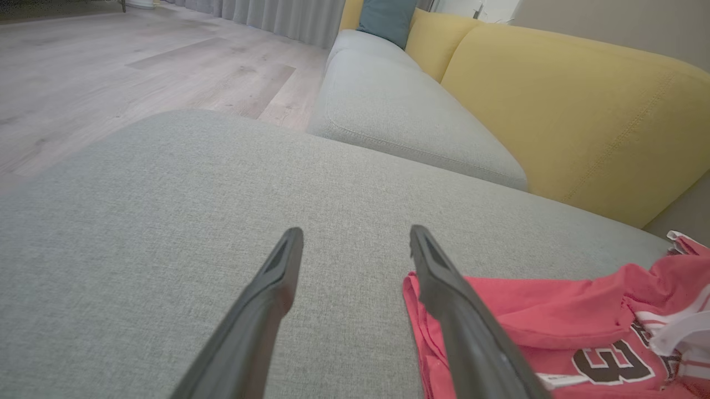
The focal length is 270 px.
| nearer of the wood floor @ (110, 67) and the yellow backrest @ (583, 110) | The yellow backrest. |
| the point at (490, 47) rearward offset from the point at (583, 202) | 453 millimeters. |
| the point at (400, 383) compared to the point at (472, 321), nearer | The point at (472, 321). |
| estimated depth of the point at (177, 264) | 185 millimeters. |
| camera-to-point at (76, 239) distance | 181 millimeters. |
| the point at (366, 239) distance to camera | 248 millimeters. |
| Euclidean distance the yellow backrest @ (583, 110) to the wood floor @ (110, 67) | 1887 millimeters. |
